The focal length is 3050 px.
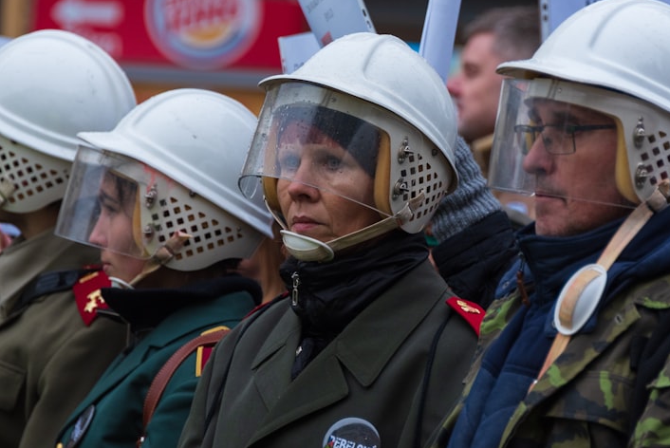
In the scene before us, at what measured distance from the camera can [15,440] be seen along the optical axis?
852 cm

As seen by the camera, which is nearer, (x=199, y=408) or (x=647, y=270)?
(x=647, y=270)

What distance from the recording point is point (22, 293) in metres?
8.85

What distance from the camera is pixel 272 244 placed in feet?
27.5

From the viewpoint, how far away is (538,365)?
17.6 feet

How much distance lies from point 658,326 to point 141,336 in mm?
3016

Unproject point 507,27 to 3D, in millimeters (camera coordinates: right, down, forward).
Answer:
(629, -719, 11112)

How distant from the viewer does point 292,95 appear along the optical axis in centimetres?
684

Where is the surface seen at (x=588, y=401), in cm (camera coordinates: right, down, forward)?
(42, 29, 505)

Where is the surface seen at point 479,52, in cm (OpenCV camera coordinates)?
(53, -62, 1110)

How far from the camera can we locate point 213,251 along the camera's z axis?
8.14 m

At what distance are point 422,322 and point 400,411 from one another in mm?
309

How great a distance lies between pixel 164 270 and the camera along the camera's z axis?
8.15 metres

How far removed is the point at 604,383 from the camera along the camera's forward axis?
5078mm

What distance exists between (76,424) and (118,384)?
16cm

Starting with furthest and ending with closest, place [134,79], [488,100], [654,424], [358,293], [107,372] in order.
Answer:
1. [134,79]
2. [488,100]
3. [107,372]
4. [358,293]
5. [654,424]

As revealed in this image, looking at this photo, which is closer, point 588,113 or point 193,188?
point 588,113

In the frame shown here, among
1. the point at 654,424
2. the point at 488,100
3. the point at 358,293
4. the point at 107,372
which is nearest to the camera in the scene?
the point at 654,424

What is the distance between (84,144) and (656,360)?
3.55m

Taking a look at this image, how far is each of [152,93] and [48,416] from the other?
43.5 ft

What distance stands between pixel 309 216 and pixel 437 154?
0.37 meters

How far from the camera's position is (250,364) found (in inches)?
272

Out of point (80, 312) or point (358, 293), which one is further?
point (80, 312)
